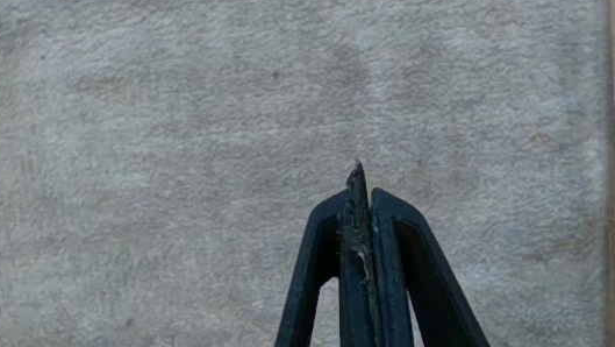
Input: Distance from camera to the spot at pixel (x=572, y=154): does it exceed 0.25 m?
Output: Yes.
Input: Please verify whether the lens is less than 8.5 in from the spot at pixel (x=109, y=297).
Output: No.
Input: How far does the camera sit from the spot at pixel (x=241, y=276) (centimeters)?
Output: 52.8
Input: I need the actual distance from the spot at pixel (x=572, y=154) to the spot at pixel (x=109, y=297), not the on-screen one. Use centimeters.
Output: 33.7
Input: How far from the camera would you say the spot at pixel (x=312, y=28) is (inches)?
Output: 20.3
